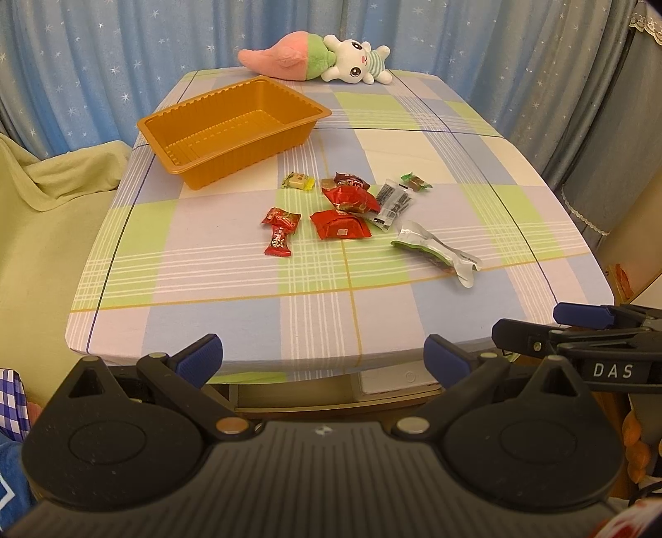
Taking depth into account, pixel x=521, y=99 and pixel x=105, y=320 are 157.3 cm apart.
Relative to the camera, pixel x=521, y=99 sits at a depth of 102.9 cm.
From the lens, pixel x=307, y=58 is about 60.8 cm away.
The distance from the camera to pixel x=105, y=320 comes out to 28.6 cm.
Judging by eye, pixel x=382, y=9 is 72.9 cm from the camera.
From the camera's viewpoint, the farther of pixel x=499, y=315 and pixel x=387, y=442 is pixel x=499, y=315.
